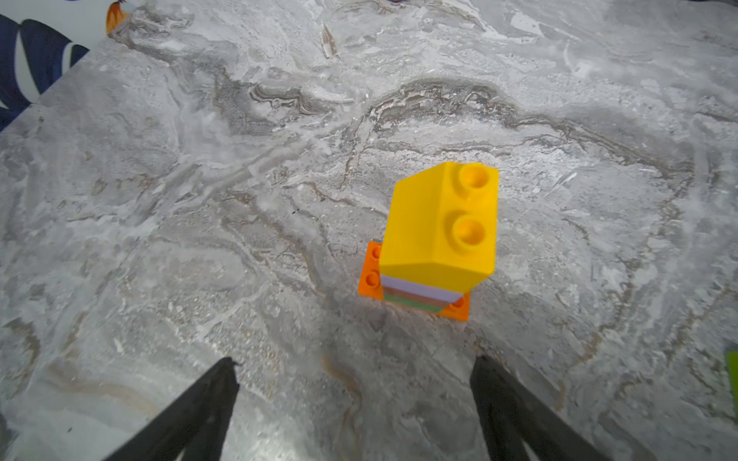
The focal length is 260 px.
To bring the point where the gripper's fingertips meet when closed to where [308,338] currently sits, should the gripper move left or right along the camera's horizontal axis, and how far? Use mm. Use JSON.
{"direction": "left", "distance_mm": 31}

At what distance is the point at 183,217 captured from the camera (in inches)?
8.05

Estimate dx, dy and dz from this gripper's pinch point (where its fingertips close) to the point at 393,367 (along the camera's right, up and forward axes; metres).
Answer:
(0.020, -0.025, 0.053)

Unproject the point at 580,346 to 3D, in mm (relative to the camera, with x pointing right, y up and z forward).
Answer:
(122, -62, 141)

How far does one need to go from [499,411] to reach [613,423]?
101mm

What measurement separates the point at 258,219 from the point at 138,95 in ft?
0.696

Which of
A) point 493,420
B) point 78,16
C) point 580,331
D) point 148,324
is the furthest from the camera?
point 78,16

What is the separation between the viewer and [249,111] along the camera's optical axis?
24.4 centimetres

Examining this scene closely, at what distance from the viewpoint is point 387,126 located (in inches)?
8.57

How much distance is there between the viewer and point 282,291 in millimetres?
172

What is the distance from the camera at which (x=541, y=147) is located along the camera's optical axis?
193 mm

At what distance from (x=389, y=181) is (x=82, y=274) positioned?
24.1cm

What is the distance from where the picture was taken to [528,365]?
0.461ft

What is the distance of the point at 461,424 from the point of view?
0.440ft

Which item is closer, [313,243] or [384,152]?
[313,243]

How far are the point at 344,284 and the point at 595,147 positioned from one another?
7.98 inches

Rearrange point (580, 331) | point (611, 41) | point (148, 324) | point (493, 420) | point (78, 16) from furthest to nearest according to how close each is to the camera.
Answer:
point (78, 16) → point (611, 41) → point (148, 324) → point (580, 331) → point (493, 420)

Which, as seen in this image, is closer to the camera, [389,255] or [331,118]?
[389,255]

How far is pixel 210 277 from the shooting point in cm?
18.2

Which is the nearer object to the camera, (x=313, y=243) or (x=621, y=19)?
(x=313, y=243)

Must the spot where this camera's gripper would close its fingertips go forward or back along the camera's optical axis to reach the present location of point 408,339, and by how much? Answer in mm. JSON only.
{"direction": "forward", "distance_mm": 57}

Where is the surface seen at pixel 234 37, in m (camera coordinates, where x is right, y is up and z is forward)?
(-0.140, 0.201, 0.295)

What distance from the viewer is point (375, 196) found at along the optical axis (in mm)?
193

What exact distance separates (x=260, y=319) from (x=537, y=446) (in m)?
0.149

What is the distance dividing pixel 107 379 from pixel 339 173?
198 mm

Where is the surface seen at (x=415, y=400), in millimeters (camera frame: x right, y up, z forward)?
(31, -89, 141)

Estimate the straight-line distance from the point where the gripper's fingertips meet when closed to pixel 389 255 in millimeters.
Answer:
42
